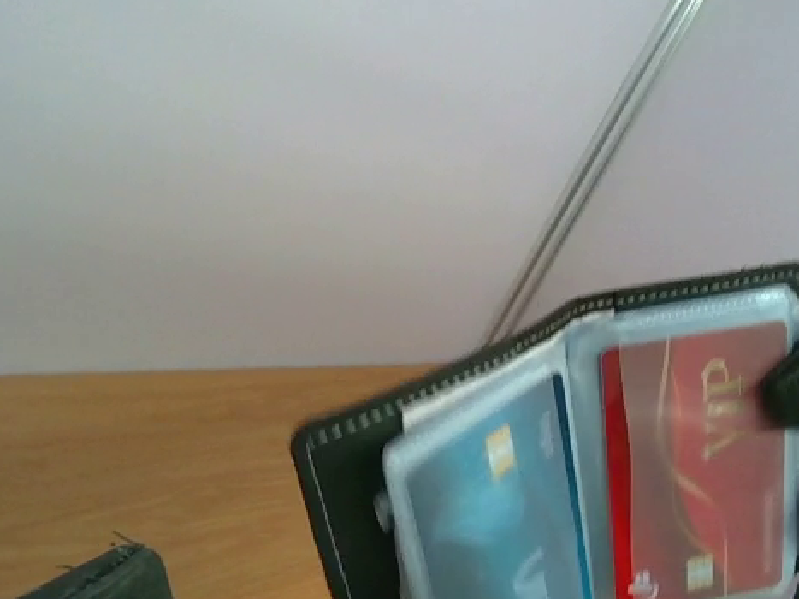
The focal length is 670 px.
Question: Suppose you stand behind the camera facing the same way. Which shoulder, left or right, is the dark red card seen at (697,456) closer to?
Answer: right

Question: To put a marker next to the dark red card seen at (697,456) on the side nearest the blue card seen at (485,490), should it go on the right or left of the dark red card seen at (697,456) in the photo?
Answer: left

